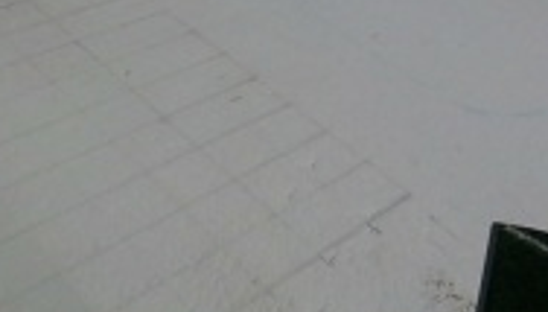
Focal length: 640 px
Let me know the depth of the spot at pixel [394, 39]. It's roughly 312 mm from the lens.
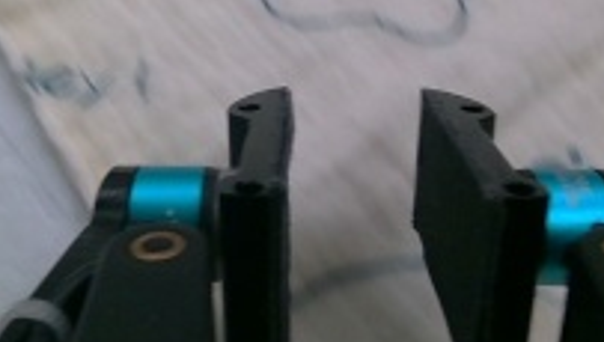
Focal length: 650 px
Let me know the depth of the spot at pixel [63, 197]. It's roughly 120 mm from the lens.
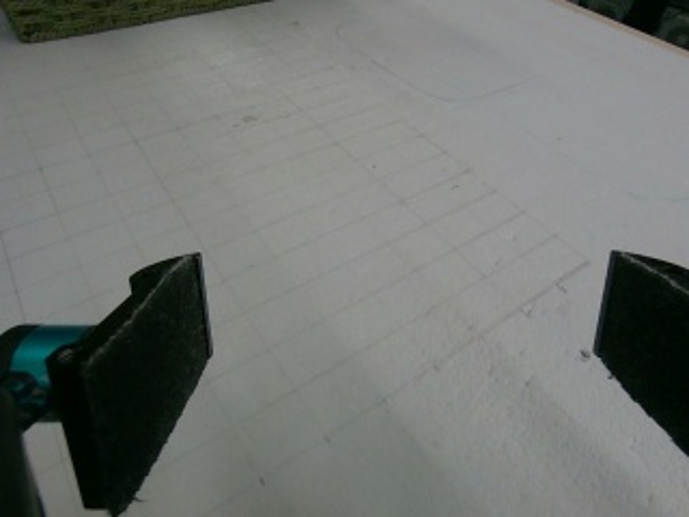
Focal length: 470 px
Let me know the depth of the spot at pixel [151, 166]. It's roughly 245 mm from the lens.
